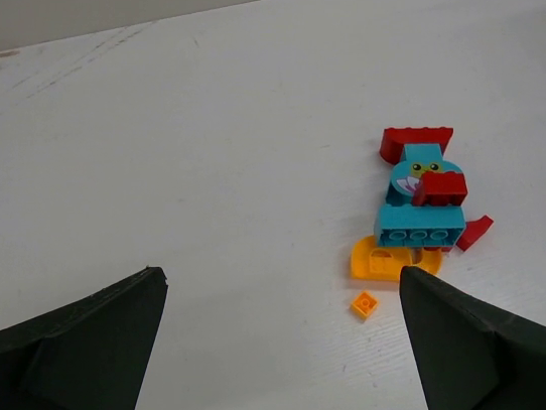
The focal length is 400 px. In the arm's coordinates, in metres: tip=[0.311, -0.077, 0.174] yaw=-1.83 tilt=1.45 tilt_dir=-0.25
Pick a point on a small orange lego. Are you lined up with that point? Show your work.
Small orange lego: at (365, 304)
Going straight down, the gripper lands at: (298, 373)
Error right in the image ≈ 0.052 m
Error up in the image ≈ 0.050 m
Image right, in the arm's axes = (cos(yaw), sin(yaw)) = (cos(-1.83), sin(-1.83)) = (-0.256, -0.967)
Image up, in the arm's axes = (-sin(yaw), cos(yaw)) = (0.967, -0.256)
Move = error right · image right + error up · image up = 0.052 · (-0.256, -0.967) + 0.050 · (0.967, -0.256) = (0.035, -0.063) m
Goal = tip + move = (0.311, -0.077) + (0.035, -0.063) = (0.346, -0.140) m
Length of the move = √(0.035² + (-0.063)²) = 0.072 m
Lined up (within 0.02 m)? 0.072 ≥ 0.02, so no
